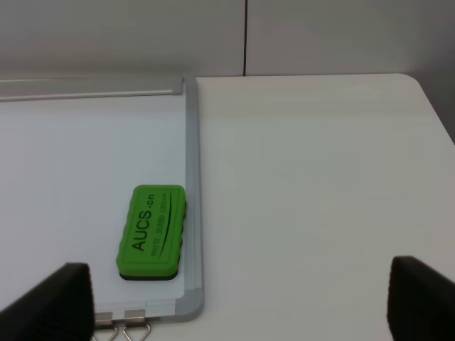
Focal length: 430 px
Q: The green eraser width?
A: About 58 millimetres
